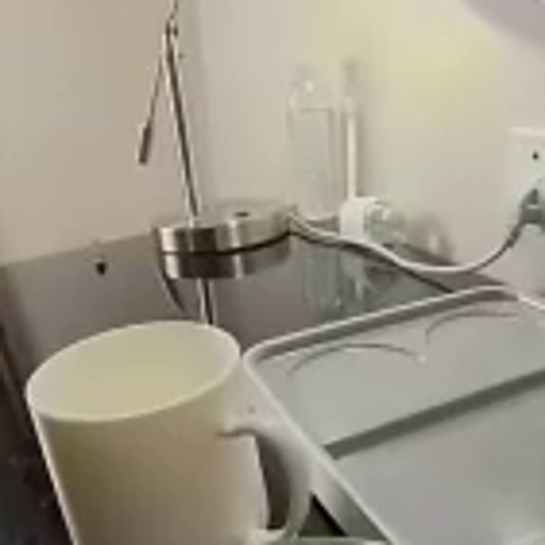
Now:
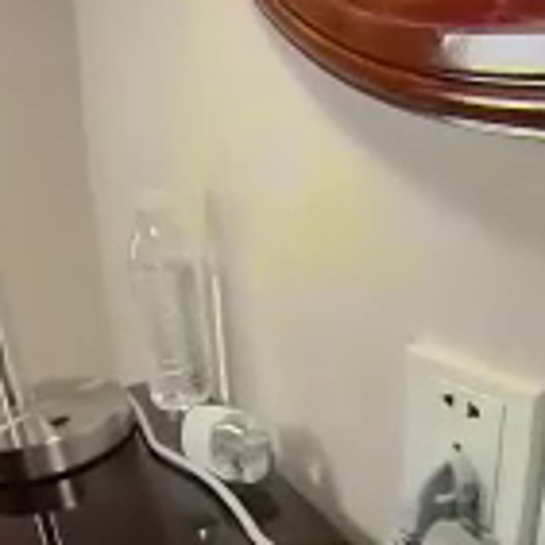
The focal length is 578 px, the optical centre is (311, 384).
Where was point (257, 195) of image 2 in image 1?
[398, 51]
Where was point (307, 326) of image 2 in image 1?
[435, 134]
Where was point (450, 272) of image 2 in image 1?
[537, 83]
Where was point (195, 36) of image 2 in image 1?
out of view
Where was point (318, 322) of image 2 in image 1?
[445, 129]
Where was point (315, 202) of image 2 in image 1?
[447, 52]
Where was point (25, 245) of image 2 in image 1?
[147, 113]
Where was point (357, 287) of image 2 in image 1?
[476, 102]
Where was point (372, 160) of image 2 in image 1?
[491, 23]
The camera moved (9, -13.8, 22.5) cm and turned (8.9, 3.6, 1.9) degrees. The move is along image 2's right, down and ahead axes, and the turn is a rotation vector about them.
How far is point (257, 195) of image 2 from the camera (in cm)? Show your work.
Match in image 1: (398, 51)
Lens distortion: too large to triangulate
Estimated depth ≈ 44.2 cm
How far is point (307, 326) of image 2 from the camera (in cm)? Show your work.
Match in image 1: (435, 134)
Lens distortion: too large to triangulate
Estimated depth ≈ 41.0 cm
